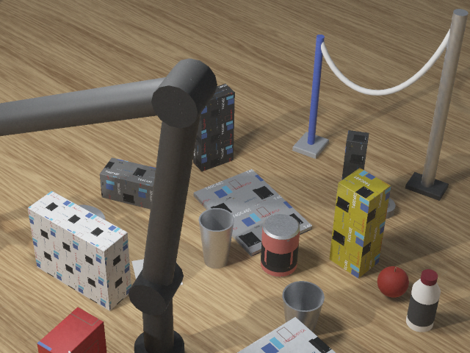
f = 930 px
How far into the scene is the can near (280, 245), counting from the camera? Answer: About 1.79 meters.
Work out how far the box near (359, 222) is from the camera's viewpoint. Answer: About 1.77 meters.
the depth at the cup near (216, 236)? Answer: About 1.80 meters.
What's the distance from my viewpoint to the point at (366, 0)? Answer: About 2.76 meters.
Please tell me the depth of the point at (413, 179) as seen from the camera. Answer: About 2.08 meters.
